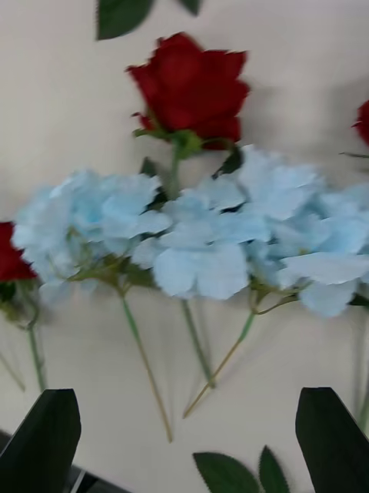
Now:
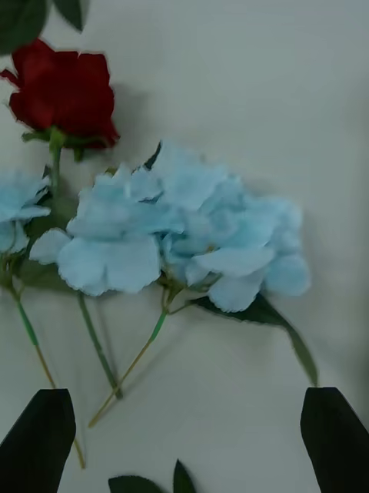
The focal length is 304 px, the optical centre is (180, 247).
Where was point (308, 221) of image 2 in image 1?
out of view
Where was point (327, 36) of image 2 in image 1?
out of view
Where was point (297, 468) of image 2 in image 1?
out of view
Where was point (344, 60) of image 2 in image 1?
out of view
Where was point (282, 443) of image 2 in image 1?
out of view
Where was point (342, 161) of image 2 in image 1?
out of view
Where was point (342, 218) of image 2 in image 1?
out of view
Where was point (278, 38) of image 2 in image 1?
out of view
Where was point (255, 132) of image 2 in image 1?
out of view
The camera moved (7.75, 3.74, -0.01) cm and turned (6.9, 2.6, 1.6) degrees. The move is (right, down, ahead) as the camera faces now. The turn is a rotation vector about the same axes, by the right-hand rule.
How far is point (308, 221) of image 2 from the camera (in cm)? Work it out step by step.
Same point in image 1: out of view, so can't triangulate
Depth: about 21.7 cm
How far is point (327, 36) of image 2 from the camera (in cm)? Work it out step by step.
Same point in image 1: out of view, so can't triangulate
Depth: about 20.0 cm
